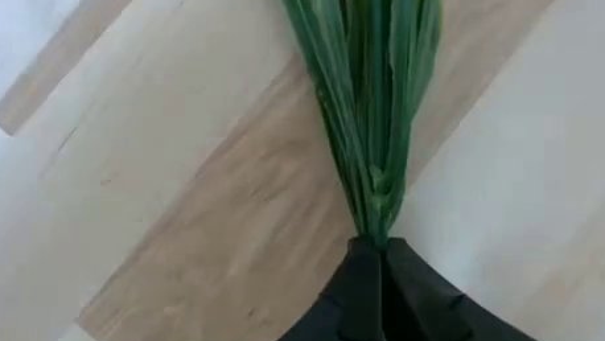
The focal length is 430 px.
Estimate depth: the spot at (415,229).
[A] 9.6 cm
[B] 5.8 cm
A
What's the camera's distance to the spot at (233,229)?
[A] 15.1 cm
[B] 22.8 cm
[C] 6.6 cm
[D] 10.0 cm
D
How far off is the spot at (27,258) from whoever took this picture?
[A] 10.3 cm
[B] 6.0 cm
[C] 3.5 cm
A
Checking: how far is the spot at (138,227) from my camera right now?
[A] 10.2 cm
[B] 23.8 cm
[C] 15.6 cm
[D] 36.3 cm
A
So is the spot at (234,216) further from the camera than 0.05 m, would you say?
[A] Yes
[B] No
A
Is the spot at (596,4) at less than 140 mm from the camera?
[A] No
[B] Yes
B
